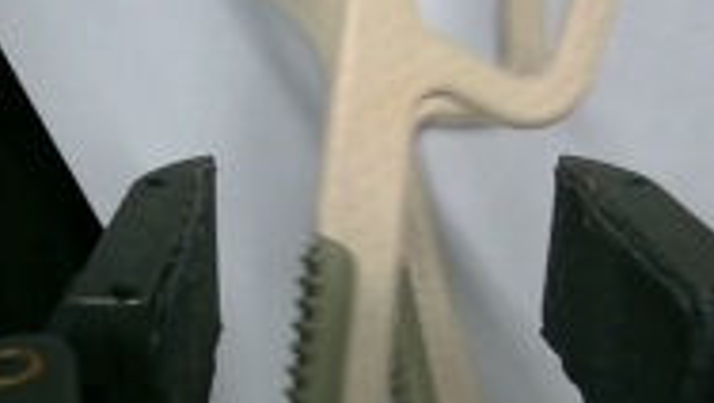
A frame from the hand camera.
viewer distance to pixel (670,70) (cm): 14.1
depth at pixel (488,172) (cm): 13.5
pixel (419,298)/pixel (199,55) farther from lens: pixel (199,55)
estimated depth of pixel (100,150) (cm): 13.5
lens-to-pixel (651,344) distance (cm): 7.4
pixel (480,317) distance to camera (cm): 13.0
